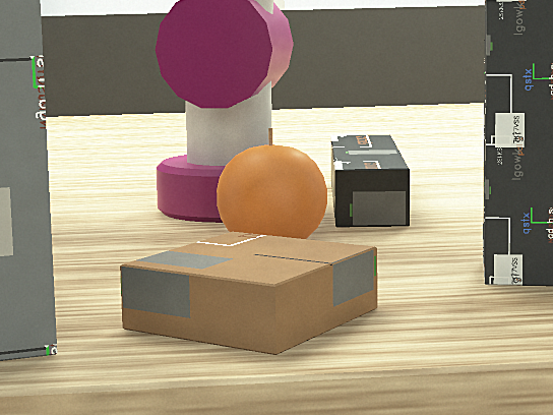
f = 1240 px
Pixel (411, 162) farther than pixel (12, 314) by?
(A) 1162 mm
(B) 572 mm
(B) 572 mm
Who's closer to the camera, pixel (66, 304) or the box located at (249, 290)?
(A) the box located at (249, 290)
(B) pixel (66, 304)
(A) the box located at (249, 290)
Need depth of pixel (9, 39) from the camera.
(A) 790 mm
(B) 486 mm
(C) 299 mm
(D) 1285 mm
(B) 486 mm
Does the gap between the lens and pixel (152, 30) exceed 1000 mm?
(A) Yes
(B) No
(A) Yes
